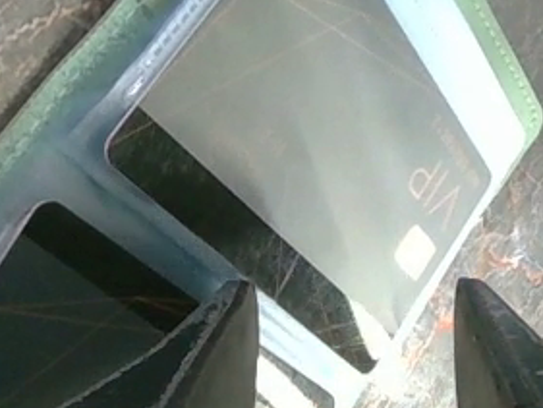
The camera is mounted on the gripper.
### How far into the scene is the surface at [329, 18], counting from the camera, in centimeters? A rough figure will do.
15 centimeters from the camera.

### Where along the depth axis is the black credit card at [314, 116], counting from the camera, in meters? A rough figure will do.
0.15 meters or so.

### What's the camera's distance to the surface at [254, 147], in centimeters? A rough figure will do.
The surface at [254, 147] sits about 14 centimeters away.

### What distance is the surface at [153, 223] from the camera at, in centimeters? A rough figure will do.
Around 13 centimeters.

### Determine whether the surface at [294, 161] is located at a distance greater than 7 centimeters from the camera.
Yes.

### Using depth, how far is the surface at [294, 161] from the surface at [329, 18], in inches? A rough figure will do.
Around 1 inch.

